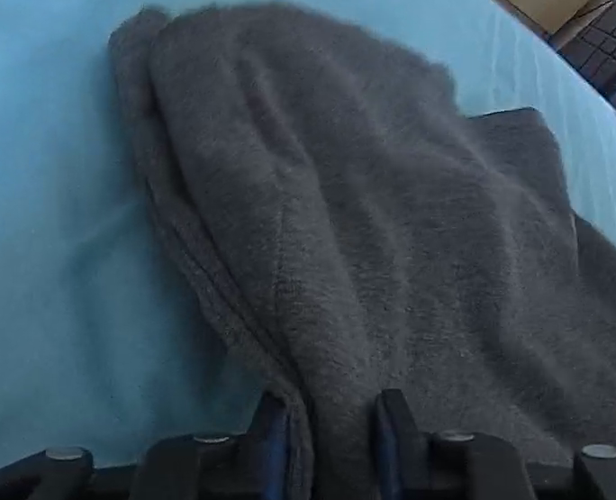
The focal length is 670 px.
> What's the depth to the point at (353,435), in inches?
Somewhere near 5.5 inches.
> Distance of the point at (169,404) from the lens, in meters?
Approximately 0.183 meters.
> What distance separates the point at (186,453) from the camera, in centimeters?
Depth: 9.4 centimeters.
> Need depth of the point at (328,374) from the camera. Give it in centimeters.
That's 14.8 centimeters.
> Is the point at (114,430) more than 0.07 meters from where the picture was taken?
Yep.
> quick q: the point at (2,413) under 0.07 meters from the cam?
Nope.
